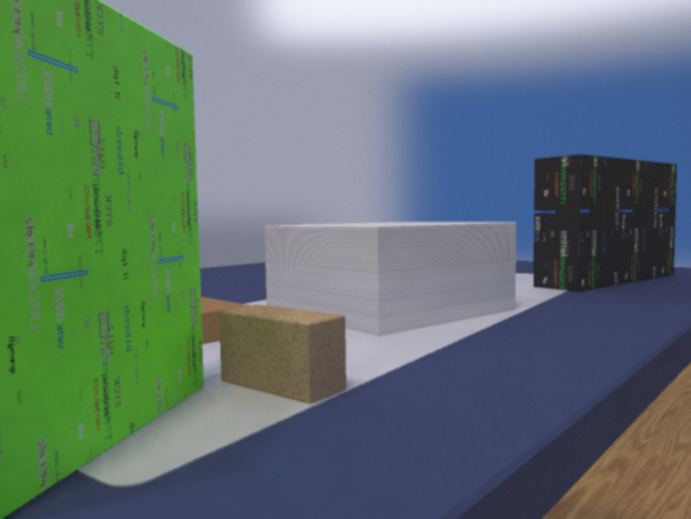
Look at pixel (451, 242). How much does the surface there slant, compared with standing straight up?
0 deg
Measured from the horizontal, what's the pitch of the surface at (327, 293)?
90 deg
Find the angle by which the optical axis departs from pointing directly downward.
86 deg
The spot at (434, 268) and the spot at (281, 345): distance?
18.4 centimetres
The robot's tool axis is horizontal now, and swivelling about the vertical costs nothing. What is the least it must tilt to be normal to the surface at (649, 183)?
0 deg
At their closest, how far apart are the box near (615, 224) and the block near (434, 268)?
13.7 centimetres
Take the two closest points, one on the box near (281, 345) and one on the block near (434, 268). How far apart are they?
10.4 centimetres
